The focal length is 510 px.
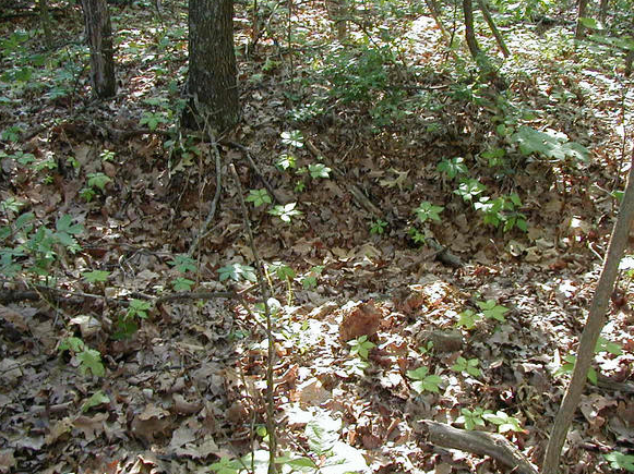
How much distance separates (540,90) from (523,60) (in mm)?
622

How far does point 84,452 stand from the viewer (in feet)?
9.42

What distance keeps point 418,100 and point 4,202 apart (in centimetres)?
446

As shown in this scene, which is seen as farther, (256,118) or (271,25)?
(271,25)

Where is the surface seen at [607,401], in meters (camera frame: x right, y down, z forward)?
(1.81, 1.03, 3.22)

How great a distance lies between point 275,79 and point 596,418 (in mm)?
5410

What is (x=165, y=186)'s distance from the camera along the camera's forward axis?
5.45m

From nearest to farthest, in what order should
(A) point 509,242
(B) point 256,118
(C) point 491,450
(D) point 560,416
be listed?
1. (D) point 560,416
2. (C) point 491,450
3. (A) point 509,242
4. (B) point 256,118

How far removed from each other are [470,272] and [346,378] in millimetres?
1848

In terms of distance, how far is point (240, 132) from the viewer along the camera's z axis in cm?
585

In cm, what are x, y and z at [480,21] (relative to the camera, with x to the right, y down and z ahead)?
(252, -333, 793)

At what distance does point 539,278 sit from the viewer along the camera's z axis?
4.48 metres

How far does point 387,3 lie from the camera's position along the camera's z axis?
853cm

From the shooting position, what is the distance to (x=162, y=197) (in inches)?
213

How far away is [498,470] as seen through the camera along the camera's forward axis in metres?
2.89

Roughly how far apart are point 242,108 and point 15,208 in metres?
2.70

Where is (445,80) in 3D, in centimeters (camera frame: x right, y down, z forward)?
(164, -200, 656)

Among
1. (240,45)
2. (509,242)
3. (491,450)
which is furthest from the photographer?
(240,45)

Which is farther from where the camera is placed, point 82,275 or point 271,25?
point 271,25

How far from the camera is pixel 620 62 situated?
650 centimetres

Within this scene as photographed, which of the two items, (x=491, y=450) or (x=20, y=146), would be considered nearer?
(x=491, y=450)

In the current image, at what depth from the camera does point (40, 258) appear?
3.52 meters

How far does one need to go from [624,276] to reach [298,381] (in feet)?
9.22
